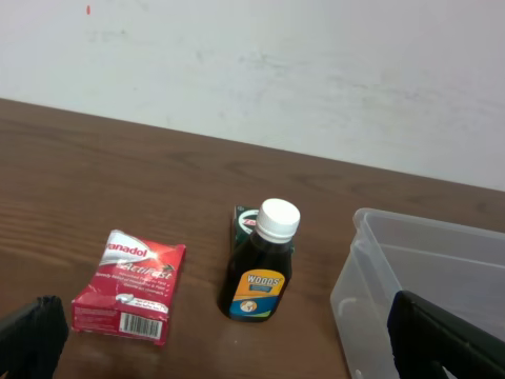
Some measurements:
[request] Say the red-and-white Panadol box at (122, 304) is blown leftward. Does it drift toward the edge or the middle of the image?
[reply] the edge
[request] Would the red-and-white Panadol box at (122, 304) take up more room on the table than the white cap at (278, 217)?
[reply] yes
